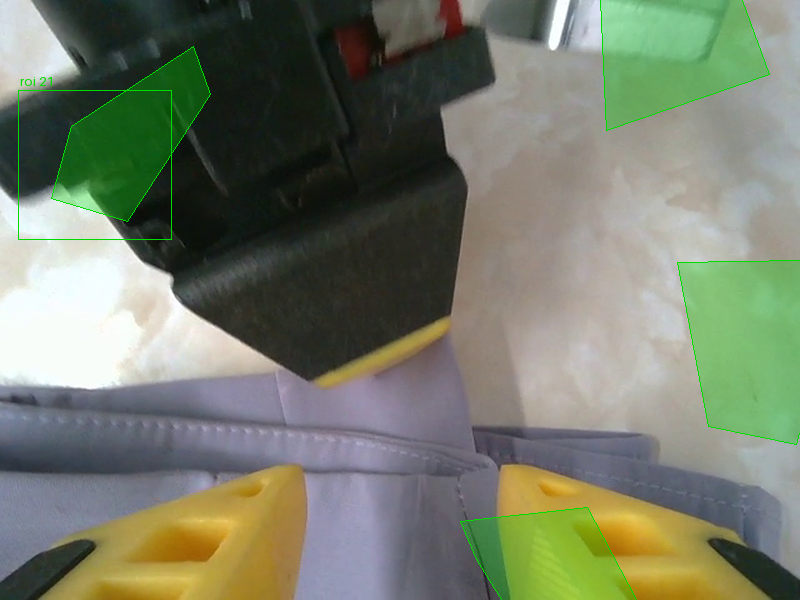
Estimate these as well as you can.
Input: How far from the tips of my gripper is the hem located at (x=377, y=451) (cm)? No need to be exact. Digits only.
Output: 7
